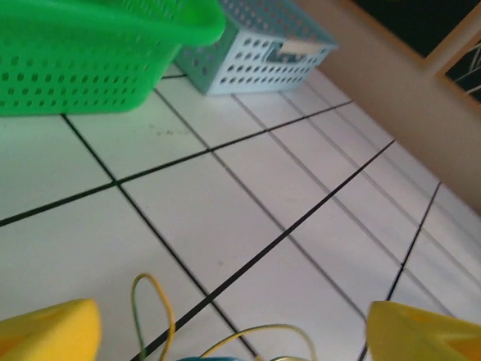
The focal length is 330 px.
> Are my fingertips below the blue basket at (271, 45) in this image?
Yes.
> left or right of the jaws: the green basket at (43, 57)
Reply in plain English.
Left for the green basket at (43, 57).
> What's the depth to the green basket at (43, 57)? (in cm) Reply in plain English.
Its depth is about 17.6 cm.
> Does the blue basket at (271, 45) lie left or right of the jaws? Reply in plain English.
The blue basket at (271, 45)? right.
